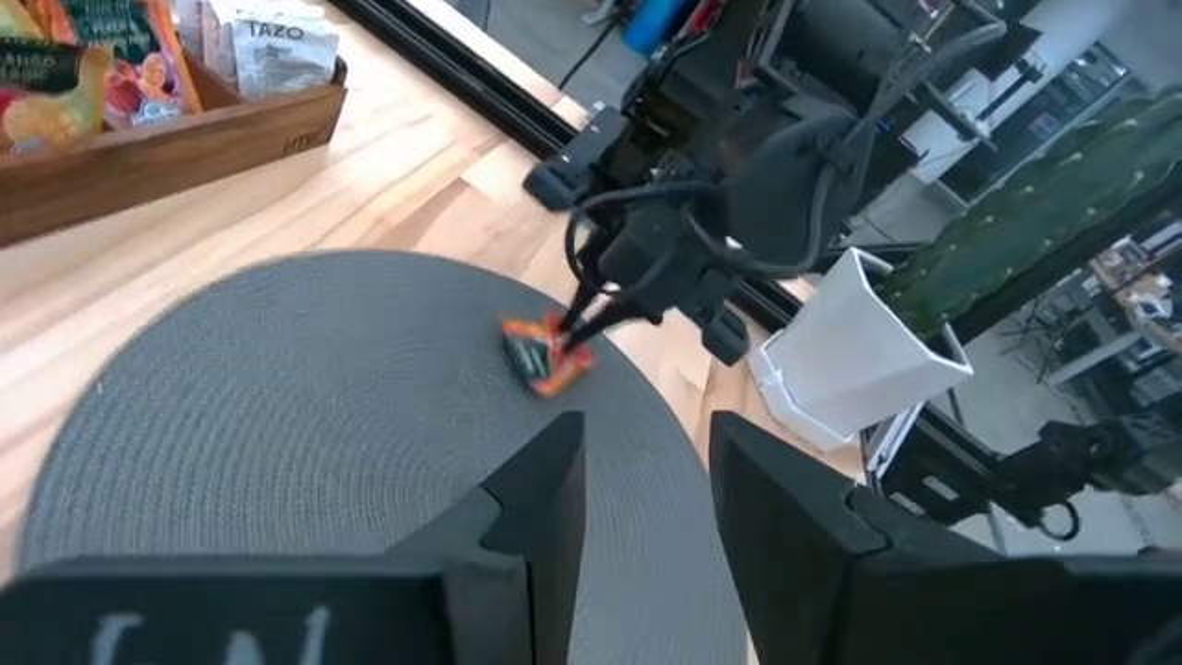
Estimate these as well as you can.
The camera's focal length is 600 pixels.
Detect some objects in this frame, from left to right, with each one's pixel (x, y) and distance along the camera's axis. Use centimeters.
1. wooden box: [41, 193]; 27.6 cm
2. orange snack bag: [50, 95]; 26.6 cm
3. orange snack bag: [150, 78]; 33.5 cm
4. white Tazo packet: [276, 52]; 37.5 cm
5. gray round placemat: [331, 401]; 31.7 cm
6. white plant pot: [844, 364]; 50.4 cm
7. green cactus: [1097, 167]; 39.8 cm

